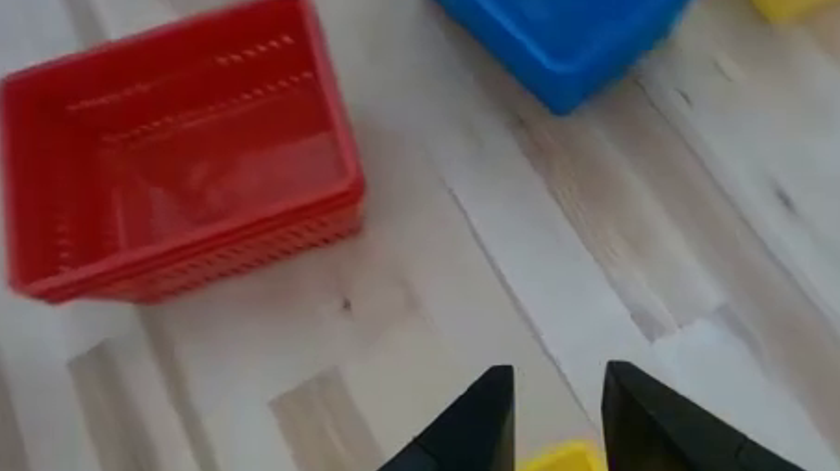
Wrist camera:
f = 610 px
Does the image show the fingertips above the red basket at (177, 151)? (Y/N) N.
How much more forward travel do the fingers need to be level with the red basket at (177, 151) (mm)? About 253 mm, forward only.
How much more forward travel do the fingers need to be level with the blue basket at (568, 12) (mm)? About 298 mm, forward only.
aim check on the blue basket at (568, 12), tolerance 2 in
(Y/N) N
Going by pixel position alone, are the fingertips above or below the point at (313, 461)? In the picture, the fingertips are above the point at (313, 461).
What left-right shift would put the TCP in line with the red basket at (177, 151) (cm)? Maybe 19.5 cm to the left.
